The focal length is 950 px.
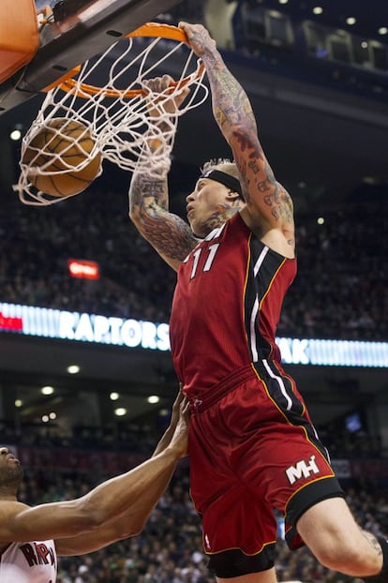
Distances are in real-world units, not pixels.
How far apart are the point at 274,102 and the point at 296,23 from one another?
12.4 feet

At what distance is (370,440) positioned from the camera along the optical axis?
76.7 feet

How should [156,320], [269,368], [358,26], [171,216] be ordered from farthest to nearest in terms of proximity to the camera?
[358,26] > [156,320] > [171,216] > [269,368]

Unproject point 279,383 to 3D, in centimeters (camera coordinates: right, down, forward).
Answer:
(31, 34, 349)

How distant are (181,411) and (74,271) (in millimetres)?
17325

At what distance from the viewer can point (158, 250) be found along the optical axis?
14.5 feet

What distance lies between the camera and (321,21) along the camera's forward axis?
25250mm

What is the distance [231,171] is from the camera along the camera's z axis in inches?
157

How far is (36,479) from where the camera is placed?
1769 cm

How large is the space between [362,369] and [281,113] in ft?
21.1

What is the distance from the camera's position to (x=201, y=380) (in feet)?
11.7

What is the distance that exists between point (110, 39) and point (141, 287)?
59.4 feet

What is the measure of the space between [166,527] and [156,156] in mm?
12937

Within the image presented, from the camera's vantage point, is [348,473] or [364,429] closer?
[348,473]

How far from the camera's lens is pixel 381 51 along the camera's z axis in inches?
1017

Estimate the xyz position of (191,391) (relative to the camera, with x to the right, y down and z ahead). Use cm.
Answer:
(-1, 38, 362)

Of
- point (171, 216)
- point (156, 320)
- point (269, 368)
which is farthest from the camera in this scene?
point (156, 320)

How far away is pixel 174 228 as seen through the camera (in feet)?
14.3

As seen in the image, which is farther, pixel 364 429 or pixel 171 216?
pixel 364 429

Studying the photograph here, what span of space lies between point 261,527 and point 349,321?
20.0m

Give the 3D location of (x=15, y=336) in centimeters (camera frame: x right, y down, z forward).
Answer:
(-344, 88, 1838)

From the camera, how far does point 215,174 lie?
399 centimetres

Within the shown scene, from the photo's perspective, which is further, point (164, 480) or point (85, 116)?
point (85, 116)
